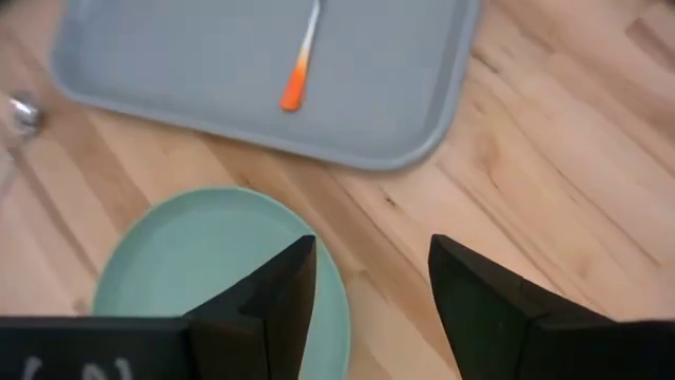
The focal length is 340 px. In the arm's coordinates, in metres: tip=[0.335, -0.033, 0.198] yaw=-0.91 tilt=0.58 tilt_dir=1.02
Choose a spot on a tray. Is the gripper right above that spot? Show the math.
Tray: pixel (181, 62)
Going straight down, the gripper lands at: (405, 254)
Gap right in the picture ≈ -0.240 m
Gap up in the picture ≈ 0.211 m
Picture right, in the arm's axes = (cos(yaw), sin(yaw)) = (cos(-0.91), sin(-0.91)) = (0.614, -0.790)
Picture up, in the arm's axes = (-sin(yaw), cos(yaw)) = (0.790, 0.614)
Move = gap right * picture right + gap up * picture up = -0.240 * (0.614, -0.790) + 0.211 * (0.790, 0.614) = (0.019, 0.319) m
New position = tip + move = (0.335, -0.033) + (0.019, 0.319) = (0.354, 0.286) m
Distance to move = sqrt(0.019^2 + 0.319^2) = 0.320 m
Lined up (within 0.02 m)? 0.320 >= 0.02, so no
